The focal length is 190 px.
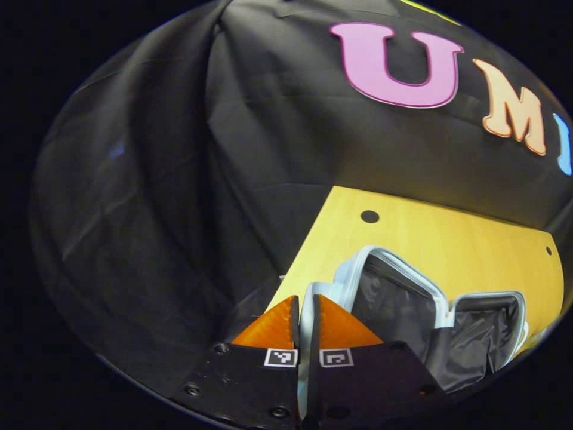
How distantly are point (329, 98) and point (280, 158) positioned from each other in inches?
10.42

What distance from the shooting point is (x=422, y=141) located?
35.9 cm

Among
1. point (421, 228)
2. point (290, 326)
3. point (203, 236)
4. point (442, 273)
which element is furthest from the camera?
point (203, 236)

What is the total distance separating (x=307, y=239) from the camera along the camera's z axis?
0.45 m

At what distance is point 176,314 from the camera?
491 mm

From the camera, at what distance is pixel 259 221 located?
31.44 inches

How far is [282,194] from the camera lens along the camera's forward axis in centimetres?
69.0

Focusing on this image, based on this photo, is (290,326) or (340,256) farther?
(340,256)

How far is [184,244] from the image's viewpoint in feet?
1.78

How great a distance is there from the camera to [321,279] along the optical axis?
357 mm

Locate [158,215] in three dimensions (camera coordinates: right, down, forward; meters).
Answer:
(-0.357, -0.001, 0.444)

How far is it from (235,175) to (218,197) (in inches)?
4.20

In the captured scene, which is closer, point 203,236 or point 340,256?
point 340,256

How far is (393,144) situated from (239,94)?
0.47 metres

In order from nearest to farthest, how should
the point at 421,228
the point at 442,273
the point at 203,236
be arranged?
1. the point at 442,273
2. the point at 421,228
3. the point at 203,236

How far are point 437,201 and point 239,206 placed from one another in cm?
70.1

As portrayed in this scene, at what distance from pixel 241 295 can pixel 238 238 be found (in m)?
0.33

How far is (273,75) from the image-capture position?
1.282ft

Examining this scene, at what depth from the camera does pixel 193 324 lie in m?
0.55

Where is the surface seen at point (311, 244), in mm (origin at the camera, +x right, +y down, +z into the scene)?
(57, 79, 438)

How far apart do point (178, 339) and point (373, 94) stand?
1048mm

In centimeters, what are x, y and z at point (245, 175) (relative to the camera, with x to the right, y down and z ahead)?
(-14.8, -15.8, 65.1)

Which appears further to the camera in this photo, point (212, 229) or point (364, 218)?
point (212, 229)
